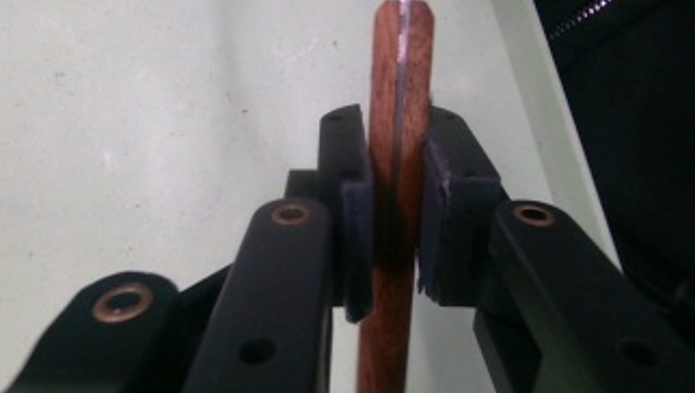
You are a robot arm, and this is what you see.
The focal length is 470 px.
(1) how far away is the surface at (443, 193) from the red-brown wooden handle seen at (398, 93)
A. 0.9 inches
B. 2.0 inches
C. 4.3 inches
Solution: A.
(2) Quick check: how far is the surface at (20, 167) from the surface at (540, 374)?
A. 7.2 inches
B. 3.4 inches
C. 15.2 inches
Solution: A.
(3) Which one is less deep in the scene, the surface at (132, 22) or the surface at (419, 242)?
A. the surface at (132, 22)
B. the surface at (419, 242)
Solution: B.
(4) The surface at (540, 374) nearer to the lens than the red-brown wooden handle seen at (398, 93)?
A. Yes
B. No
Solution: A.
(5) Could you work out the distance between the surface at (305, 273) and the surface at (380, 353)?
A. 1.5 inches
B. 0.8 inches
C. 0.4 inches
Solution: A.
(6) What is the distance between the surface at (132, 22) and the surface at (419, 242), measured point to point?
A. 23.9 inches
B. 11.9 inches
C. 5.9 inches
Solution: C.
